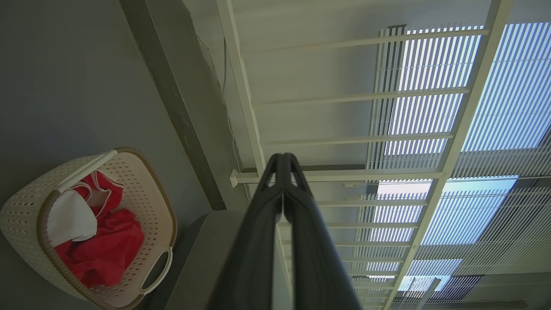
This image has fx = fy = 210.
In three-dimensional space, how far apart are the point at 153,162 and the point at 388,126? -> Around 0.909 m, point to point.
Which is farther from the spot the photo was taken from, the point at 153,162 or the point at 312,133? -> The farther one is the point at 312,133.
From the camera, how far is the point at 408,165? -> The depth is 1.013 m.
